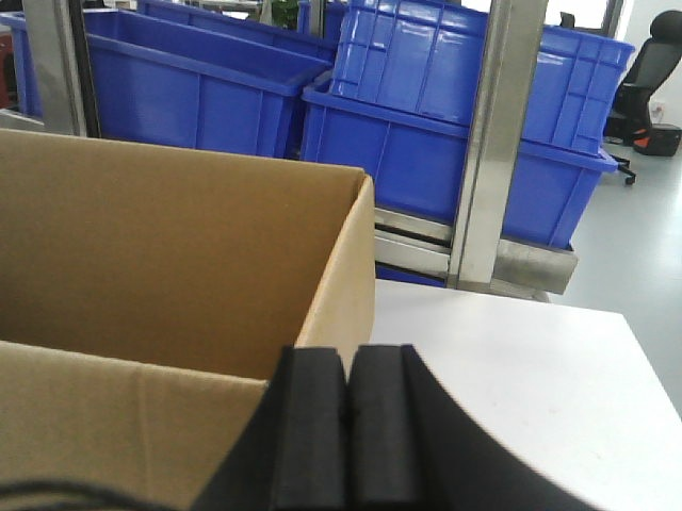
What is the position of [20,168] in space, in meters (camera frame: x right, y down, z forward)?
(-0.279, -0.060, 0.461)

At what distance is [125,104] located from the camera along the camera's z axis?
82.6 centimetres

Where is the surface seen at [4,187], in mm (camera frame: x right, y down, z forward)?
(-299, -44, 471)

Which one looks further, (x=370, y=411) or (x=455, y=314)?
(x=455, y=314)

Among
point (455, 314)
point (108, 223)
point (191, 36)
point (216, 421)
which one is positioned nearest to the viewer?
point (216, 421)

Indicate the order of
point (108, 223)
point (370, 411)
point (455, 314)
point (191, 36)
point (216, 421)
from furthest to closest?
point (191, 36), point (455, 314), point (108, 223), point (216, 421), point (370, 411)

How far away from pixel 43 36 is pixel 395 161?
21.65 inches

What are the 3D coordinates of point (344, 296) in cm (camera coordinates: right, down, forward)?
(0.2, 3.6, 31.6)

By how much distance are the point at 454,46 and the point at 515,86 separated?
0.100m

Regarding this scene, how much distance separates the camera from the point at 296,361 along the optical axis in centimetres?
9.9

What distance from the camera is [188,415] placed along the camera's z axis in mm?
201

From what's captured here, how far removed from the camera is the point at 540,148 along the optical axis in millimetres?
748

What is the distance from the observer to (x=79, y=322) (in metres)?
0.524

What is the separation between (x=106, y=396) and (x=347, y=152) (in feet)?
2.071

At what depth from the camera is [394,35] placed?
733 millimetres

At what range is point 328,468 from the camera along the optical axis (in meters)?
0.073

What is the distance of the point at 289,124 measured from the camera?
797 mm

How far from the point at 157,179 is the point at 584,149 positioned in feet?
1.947

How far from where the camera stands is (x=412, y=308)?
743 mm

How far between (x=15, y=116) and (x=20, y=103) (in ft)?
0.111

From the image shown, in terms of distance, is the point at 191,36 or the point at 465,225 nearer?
the point at 465,225

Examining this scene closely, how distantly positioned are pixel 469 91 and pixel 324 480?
0.733 m

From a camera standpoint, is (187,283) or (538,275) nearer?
(187,283)
